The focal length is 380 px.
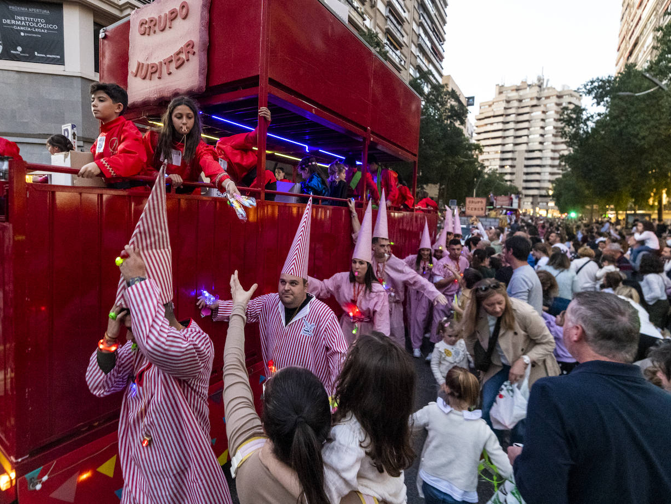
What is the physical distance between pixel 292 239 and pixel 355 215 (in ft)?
4.90

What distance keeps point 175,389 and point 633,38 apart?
86.9 metres

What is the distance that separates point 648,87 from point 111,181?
31.9m

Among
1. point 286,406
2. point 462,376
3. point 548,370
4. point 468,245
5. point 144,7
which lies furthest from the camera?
point 468,245

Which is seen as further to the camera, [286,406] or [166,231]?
[166,231]

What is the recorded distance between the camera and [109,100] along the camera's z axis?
299 cm

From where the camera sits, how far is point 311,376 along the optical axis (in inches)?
59.9

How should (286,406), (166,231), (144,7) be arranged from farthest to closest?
(144,7) > (166,231) > (286,406)

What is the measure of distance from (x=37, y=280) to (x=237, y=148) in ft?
9.30

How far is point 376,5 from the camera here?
32028 mm

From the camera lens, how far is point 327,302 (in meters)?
5.48

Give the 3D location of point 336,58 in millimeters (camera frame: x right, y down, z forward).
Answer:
(6, -2542, 5055)

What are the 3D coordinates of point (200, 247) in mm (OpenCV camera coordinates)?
(-1136, -35, 3215)

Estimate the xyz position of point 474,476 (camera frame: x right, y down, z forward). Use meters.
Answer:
(0.98, 1.58, 2.72)

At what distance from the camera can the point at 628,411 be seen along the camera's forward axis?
154cm

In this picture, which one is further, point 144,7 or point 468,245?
point 468,245

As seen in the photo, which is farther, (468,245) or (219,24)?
(468,245)

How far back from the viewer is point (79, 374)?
247cm

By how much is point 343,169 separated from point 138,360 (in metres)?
4.57

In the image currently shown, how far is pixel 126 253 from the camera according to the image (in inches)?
75.1

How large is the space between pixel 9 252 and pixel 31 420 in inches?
39.0

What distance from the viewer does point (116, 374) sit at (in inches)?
86.6

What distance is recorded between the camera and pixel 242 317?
226 centimetres
